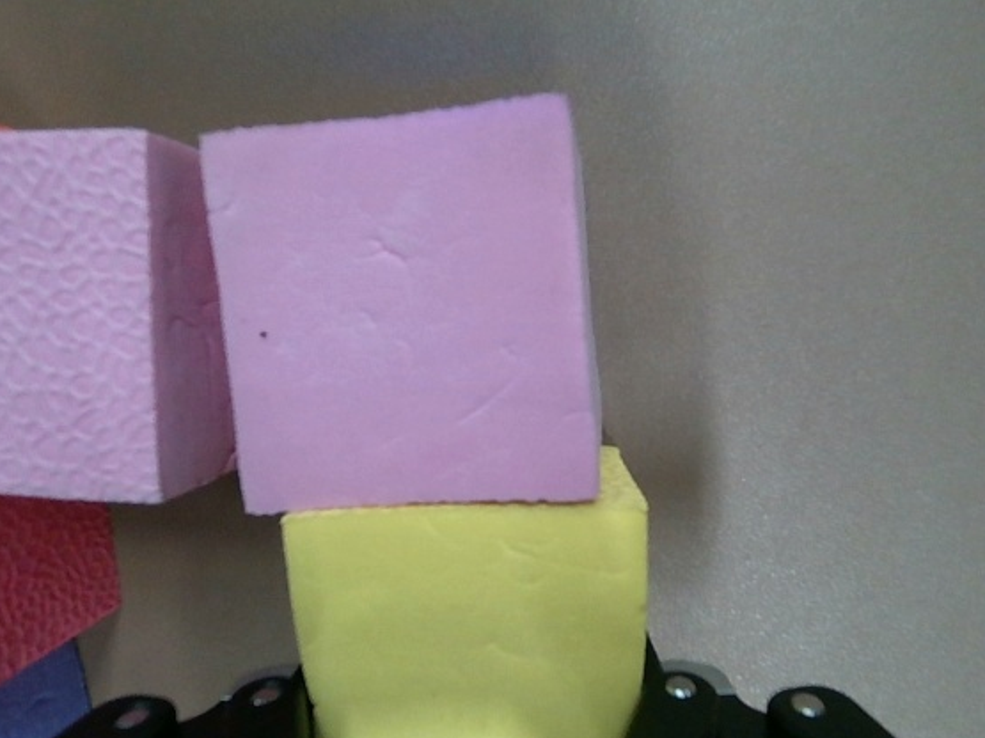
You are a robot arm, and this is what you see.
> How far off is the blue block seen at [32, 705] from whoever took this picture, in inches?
The camera is 6.8 in from the blue block seen at [32, 705].
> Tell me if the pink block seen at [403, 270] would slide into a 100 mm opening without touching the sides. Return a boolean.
true
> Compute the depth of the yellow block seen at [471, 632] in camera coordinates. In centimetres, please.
Approximately 11.2 cm.
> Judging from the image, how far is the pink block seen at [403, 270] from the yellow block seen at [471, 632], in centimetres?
Close to 5.9 cm.
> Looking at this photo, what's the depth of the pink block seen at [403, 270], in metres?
Somewhere near 0.107 m.
